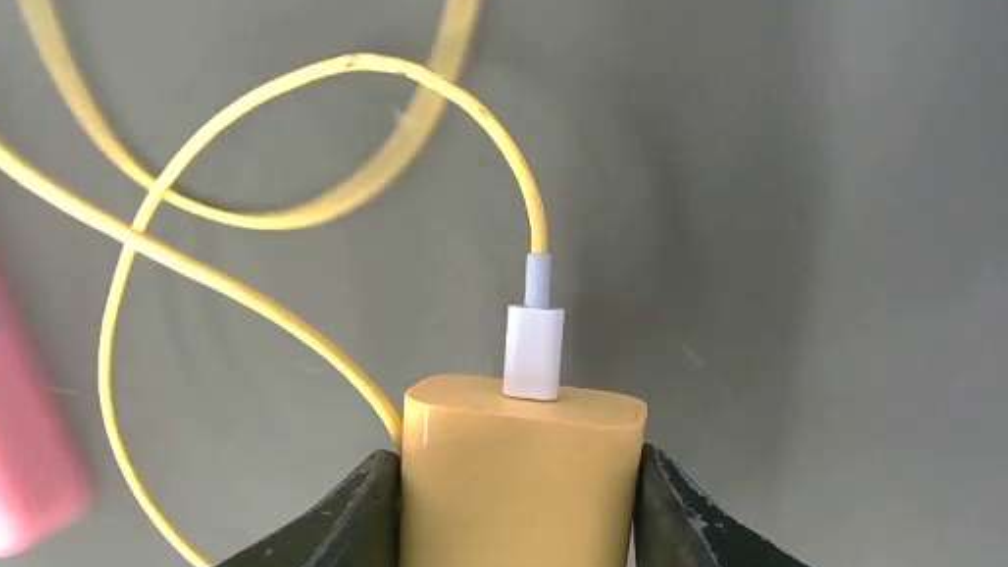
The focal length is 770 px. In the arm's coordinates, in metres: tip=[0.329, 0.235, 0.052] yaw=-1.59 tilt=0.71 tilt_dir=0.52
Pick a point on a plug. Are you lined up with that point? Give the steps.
Plug: at (516, 462)
Where the gripper would land if lowered straight down: (521, 465)
Offset right in the image ≈ 0.007 m
Offset up in the image ≈ 0.009 m
Image right, in the arm's axes = (cos(yaw), sin(yaw)) = (cos(-1.59), sin(-1.59)) = (-0.019, -1.000)
Image up, in the arm's axes = (-sin(yaw), cos(yaw)) = (1.000, -0.019)
Move = offset right * image right + offset up * image up = 0.007 * (-0.019, -1.000) + 0.009 * (1.000, -0.019) = (0.009, -0.007) m
Target = tip + move = (0.329, 0.235) + (0.009, -0.007) = (0.338, 0.228) m
Distance to move = sqrt(0.009^2 + (-0.007)^2) = 0.011 m
Lined up (within 0.02 m)? 0.011 < 0.02, so yes
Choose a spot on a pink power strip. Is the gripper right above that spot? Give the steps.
Pink power strip: at (2, 467)
Where the gripper would land if lowered straight down: (521, 465)
Offset right in the image ≈ -0.171 m
Offset up in the image ≈ -0.034 m
Image right, in the arm's axes = (cos(yaw), sin(yaw)) = (cos(-1.59), sin(-1.59)) = (-0.019, -1.000)
Image up, in the arm's axes = (-sin(yaw), cos(yaw)) = (1.000, -0.019)
Move = offset right * image right + offset up * image up = -0.171 * (-0.019, -1.000) + (-0.034) * (1.000, -0.019) = (-0.031, 0.172) m
Target = tip + move = (0.329, 0.235) + (-0.031, 0.172) = (0.298, 0.407) m
Distance to move = sqrt((-0.031)^2 + 0.172^2) = 0.175 m
Lined up (within 0.02 m)? 0.175 >= 0.02, so no
